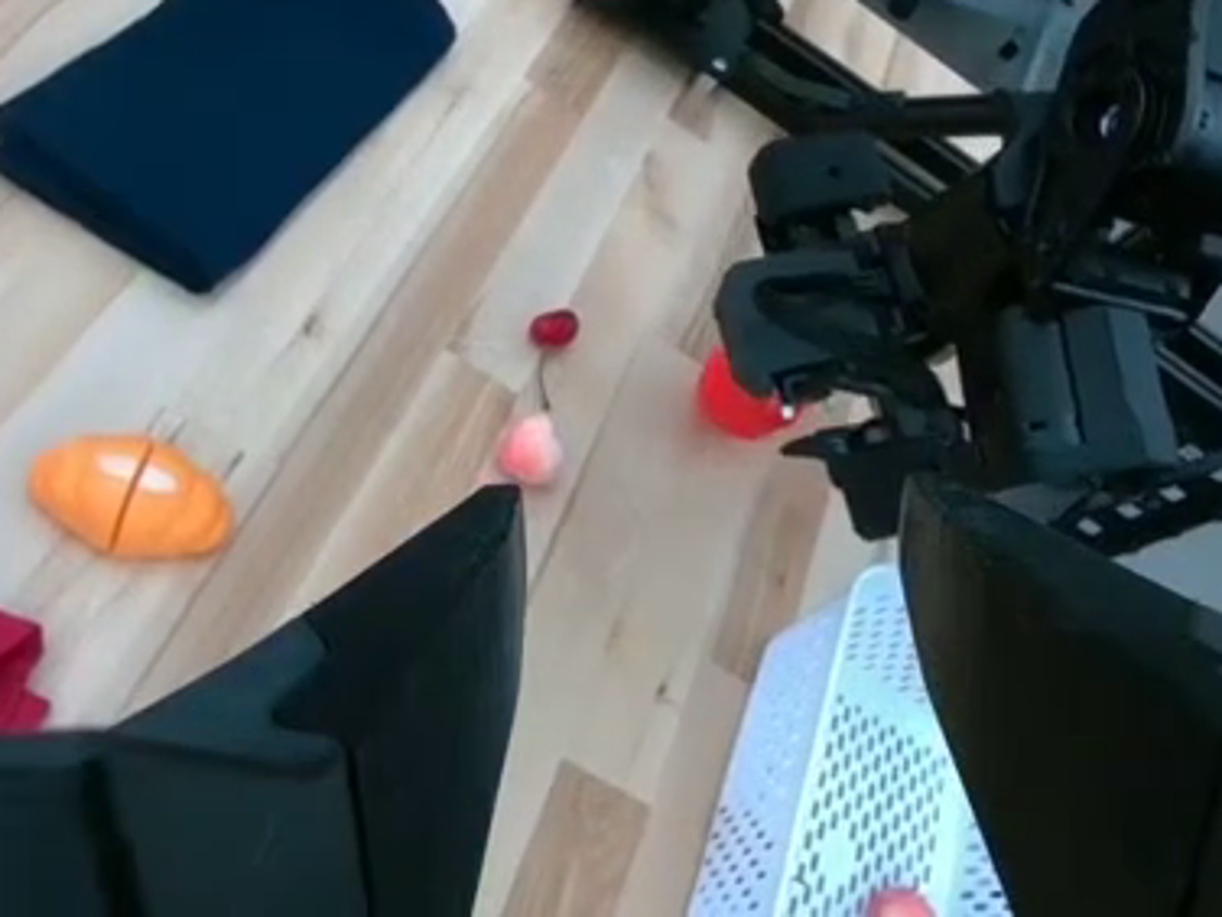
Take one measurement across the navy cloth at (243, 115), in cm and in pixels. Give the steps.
Physical span ≈ 12.0 cm
Endpoints: (149, 13), (312, 191)
Apparent span = √((312 - 149)² + (191 - 13)²) = 241 px
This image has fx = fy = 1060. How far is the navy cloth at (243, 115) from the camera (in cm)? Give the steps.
Depth = focal length · physical span / apparent span = 1060 · 12.0 / 241 = 52.8 cm
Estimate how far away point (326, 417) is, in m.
0.475
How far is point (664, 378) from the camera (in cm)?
57.6
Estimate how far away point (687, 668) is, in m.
0.497
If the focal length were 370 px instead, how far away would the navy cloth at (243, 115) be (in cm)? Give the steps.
Depth = focal length · physical span / apparent span = 370 · 12.0 / 241 = 18.4 cm
